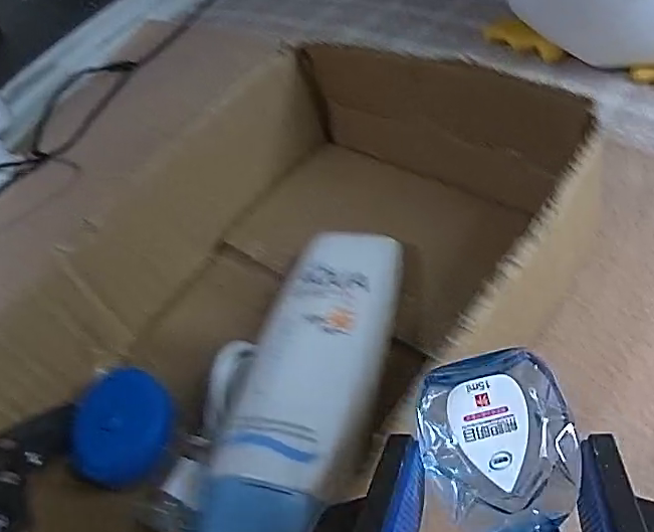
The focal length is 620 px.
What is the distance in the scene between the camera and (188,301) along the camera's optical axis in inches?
11.29

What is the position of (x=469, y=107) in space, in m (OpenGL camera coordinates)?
(0.056, 0.065, -0.243)

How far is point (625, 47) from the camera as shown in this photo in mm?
281

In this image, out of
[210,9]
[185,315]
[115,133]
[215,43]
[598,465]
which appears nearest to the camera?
[598,465]

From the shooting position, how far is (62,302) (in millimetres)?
251

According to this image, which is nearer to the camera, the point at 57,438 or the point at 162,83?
the point at 57,438

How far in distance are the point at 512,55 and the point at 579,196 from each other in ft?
0.619

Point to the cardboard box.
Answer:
[486, 289]

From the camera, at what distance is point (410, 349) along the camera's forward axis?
227mm

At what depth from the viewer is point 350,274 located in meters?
0.228

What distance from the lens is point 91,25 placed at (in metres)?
0.552

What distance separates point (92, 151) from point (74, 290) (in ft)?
0.672

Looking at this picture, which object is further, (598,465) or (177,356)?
(177,356)

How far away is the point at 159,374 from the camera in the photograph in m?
0.265

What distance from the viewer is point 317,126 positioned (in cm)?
31.8

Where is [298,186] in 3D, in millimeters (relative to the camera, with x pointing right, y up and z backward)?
(-15, 39, -308)

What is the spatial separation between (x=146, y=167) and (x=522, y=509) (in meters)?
0.218

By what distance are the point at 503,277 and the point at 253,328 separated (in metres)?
0.130
